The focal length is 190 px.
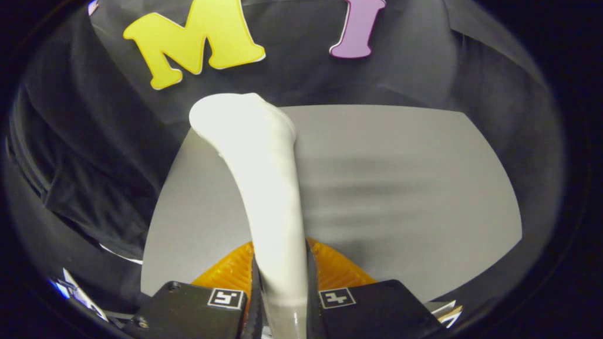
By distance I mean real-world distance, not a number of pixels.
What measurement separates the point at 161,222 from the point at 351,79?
2.168 ft

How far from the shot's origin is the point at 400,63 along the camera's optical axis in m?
0.486

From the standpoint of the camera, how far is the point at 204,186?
198 mm

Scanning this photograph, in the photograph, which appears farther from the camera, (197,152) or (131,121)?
(197,152)

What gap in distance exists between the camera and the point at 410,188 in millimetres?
190

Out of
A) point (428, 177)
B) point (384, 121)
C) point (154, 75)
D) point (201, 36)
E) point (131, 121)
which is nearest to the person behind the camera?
point (131, 121)

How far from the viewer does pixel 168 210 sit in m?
0.178

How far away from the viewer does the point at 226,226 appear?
169 mm

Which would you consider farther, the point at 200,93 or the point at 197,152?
the point at 200,93

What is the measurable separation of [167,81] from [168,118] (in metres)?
0.179

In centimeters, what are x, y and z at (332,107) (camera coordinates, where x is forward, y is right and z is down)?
(29.1, 5.1, -11.4)

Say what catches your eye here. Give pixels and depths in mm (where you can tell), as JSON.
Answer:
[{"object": "steamer", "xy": [265, 186]}, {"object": "grey garment", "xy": [404, 186], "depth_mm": 192}]

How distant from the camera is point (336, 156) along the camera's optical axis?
222mm

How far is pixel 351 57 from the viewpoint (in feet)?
1.599

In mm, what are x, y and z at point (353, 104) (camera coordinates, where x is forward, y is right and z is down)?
(668, 198, -281)

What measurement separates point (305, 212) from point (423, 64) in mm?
682

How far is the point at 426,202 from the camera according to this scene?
0.177 metres

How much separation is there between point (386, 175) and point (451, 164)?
115 millimetres
